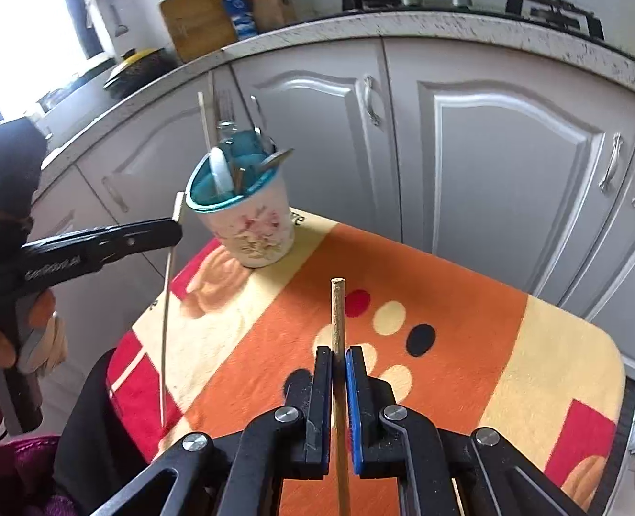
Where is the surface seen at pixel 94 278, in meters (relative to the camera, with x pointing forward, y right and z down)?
(0.574, -0.551, 0.037)

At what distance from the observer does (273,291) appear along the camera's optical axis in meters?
0.352

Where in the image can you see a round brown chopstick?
(338, 309)

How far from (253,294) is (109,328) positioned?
0.583 m

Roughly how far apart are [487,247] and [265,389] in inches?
21.63

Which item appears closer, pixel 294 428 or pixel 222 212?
pixel 294 428

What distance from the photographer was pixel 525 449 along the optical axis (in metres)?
0.165

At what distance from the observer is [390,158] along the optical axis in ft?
1.945

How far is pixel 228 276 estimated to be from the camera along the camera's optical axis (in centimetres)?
39.0

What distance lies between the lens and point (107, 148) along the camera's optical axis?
503mm

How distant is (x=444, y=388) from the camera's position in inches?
8.95

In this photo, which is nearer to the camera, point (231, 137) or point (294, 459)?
point (294, 459)

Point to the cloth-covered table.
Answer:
(544, 352)

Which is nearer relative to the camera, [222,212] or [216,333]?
[222,212]

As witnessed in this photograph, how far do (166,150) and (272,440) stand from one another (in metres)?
0.744

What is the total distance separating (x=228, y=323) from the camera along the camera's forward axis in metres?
0.336

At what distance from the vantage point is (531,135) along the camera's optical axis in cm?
34.8

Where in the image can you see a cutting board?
(200,18)

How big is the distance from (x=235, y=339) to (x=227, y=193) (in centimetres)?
17.3

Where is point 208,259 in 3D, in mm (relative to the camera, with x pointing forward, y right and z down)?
(423, -163, 1)
